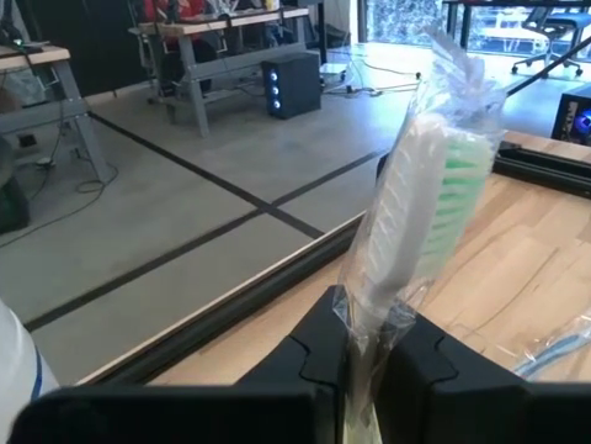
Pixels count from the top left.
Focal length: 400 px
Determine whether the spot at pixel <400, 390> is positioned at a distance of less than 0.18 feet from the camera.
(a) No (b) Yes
(a) No
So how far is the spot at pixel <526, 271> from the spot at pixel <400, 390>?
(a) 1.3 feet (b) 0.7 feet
(a) 1.3 feet
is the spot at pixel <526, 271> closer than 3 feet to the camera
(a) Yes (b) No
(a) Yes
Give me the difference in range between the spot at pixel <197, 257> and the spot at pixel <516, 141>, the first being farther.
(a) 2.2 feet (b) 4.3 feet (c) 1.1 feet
(b) 4.3 feet
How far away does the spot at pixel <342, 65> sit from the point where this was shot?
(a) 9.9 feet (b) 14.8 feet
(b) 14.8 feet
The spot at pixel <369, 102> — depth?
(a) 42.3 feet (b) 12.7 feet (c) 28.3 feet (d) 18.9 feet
(b) 12.7 feet
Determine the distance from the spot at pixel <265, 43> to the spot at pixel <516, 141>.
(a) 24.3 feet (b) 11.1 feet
(b) 11.1 feet
